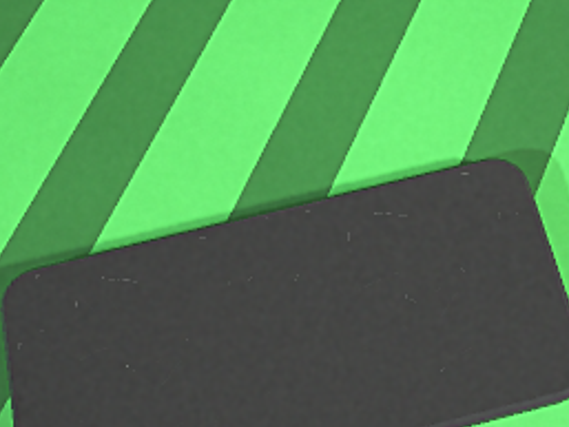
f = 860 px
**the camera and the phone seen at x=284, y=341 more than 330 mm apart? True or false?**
false

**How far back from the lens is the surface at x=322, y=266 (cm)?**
approximately 24.0 cm

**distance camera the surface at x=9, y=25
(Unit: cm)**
approximately 29.9 cm

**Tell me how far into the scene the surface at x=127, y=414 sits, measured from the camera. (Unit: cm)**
approximately 23.0 cm

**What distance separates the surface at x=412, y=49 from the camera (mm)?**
approximately 275 mm

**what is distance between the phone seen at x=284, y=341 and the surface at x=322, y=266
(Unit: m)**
approximately 0.024 m

